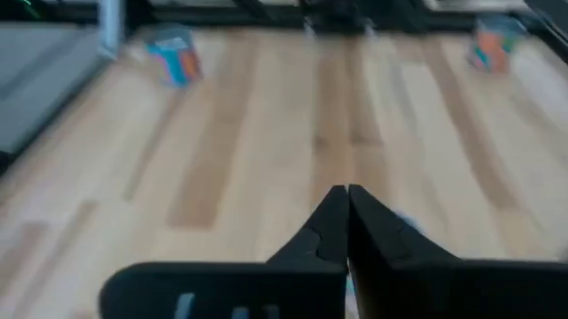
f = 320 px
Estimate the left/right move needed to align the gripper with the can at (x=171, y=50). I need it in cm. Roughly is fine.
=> 20 left
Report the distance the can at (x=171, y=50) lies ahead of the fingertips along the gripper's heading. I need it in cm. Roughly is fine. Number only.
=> 33
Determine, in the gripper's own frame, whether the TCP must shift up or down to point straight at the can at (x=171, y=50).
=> up
